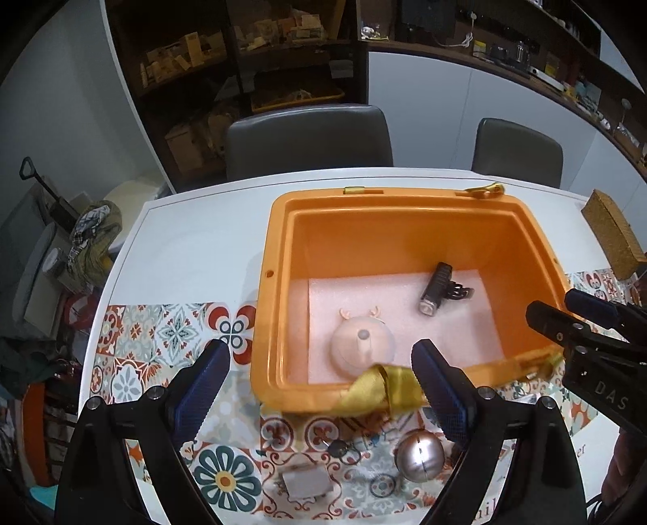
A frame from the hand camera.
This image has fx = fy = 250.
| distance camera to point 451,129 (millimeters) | 744 |
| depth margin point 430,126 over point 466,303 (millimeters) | 441 |
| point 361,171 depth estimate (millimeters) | 490 |
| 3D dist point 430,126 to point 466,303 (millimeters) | 768 |
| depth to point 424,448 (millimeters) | 196 |
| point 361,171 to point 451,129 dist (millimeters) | 600 |
